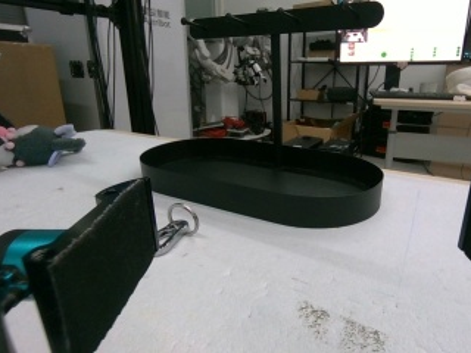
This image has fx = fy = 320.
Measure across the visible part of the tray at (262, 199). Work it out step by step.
True span: about 25.9 cm
Opposite edges: (140, 164), (381, 199)
Apparent span = sqrt((381 - 140)^2 + (199 - 164)^2) = 244 px
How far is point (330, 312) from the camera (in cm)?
18.8
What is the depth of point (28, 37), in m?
2.169
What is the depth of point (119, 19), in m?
1.287
